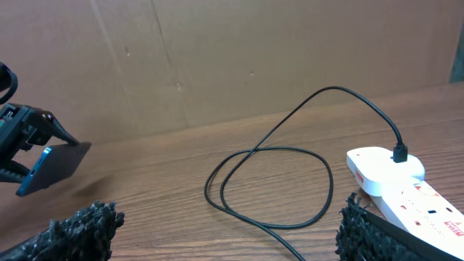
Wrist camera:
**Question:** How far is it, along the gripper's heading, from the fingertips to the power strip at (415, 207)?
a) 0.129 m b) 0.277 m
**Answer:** a

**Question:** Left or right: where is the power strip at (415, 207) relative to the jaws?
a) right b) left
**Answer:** a

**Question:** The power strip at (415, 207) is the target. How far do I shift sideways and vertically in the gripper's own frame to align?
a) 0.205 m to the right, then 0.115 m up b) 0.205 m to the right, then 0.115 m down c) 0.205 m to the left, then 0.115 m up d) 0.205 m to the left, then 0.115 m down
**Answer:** b

